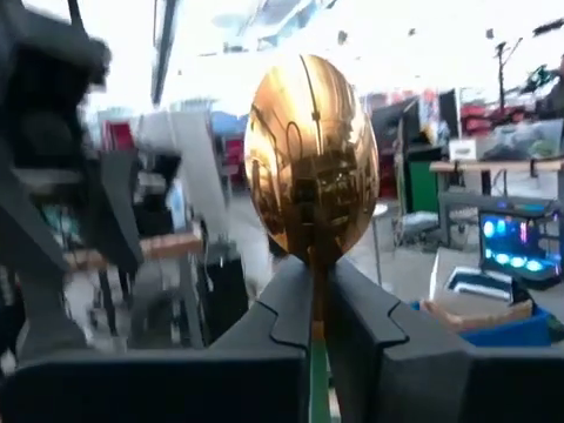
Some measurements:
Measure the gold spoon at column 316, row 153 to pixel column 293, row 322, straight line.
approx. 1.6 in

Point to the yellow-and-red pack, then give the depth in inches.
can't see any yellow-and-red pack

